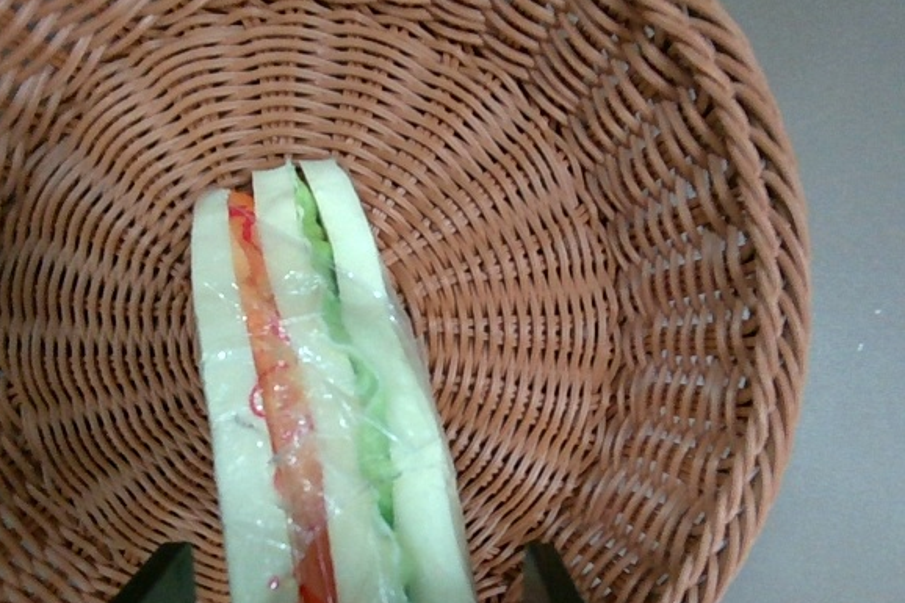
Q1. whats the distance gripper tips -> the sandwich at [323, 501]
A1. I'd put it at 0.052 meters.

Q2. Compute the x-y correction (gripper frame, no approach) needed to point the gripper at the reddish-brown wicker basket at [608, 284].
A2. It's 0.080 meters to the right and 0.073 meters up.

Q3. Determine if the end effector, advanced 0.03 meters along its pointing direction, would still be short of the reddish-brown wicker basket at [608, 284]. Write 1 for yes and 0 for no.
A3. 1

